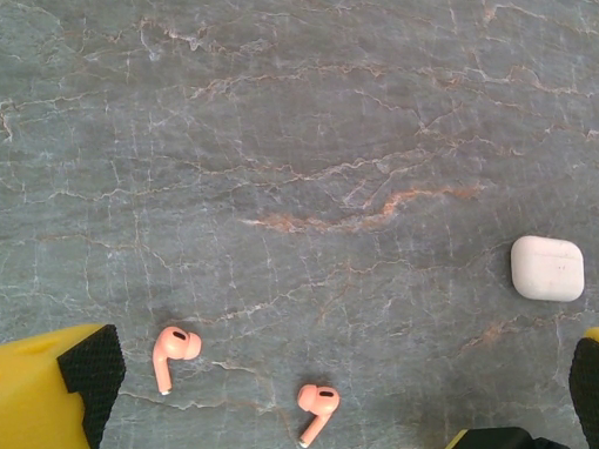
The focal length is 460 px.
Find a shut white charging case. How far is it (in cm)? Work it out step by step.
Position in the image: (549, 267)
Edges: (547, 238), (547, 300)
Size in the image = 300 - 238 = 62 px
Physical size: about 4.4 cm
Distance = focal length * physical size / size in the image = 460 * 4.4 / 62 = 32.6 cm
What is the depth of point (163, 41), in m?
0.280
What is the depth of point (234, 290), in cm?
26.0
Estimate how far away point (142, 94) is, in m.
0.268
